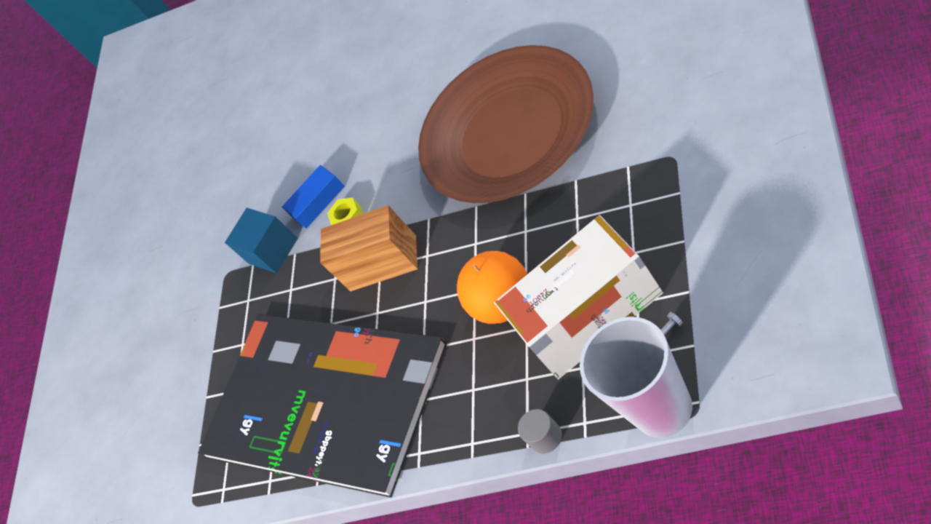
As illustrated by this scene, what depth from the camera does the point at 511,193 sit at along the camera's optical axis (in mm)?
1213

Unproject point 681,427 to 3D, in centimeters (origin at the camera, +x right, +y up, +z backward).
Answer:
(17.8, -13.6, -102.7)

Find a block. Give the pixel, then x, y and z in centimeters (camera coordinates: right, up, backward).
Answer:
[369,248], at (-9.3, 1.3, -121.0)

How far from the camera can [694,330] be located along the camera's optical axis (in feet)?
3.514

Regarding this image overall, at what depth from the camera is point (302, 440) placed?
3.878 ft

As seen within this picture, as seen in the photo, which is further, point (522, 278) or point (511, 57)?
point (511, 57)

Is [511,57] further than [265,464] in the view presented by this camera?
Yes

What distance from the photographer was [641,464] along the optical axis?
178.3cm

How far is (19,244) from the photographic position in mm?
2692

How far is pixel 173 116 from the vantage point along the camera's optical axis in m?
1.548

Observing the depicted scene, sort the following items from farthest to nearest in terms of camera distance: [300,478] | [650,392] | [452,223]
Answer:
[452,223] > [300,478] > [650,392]

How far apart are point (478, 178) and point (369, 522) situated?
0.849 metres

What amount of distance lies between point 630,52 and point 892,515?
2.402ft

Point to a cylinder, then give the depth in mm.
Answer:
(540, 431), 1056 mm

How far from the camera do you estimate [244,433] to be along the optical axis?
3.997 ft

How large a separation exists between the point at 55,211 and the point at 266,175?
4.718 ft

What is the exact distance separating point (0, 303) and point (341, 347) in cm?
163.8

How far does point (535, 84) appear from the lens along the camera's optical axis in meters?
1.293

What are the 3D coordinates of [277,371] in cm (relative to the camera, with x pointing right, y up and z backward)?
(-18.7, -10.9, -124.0)
